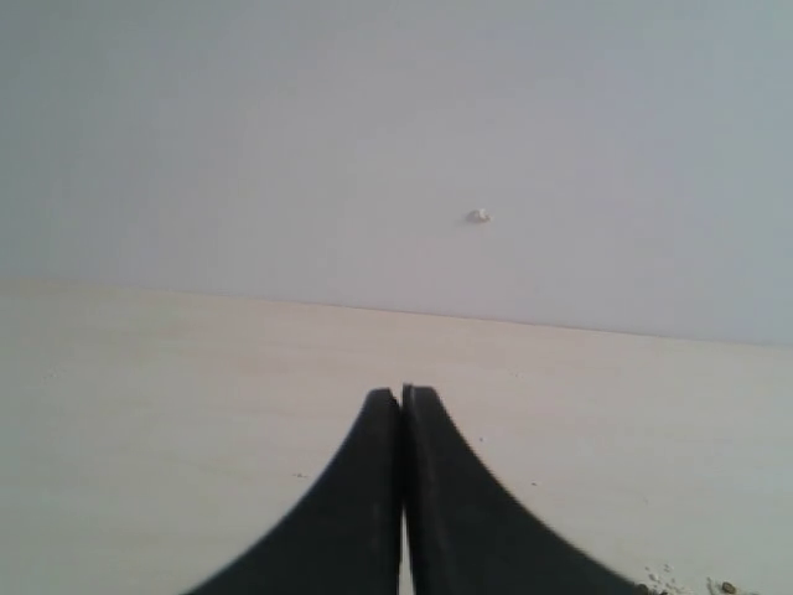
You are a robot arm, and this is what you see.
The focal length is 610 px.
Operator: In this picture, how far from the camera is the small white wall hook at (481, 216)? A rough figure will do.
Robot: 660 millimetres from the camera.
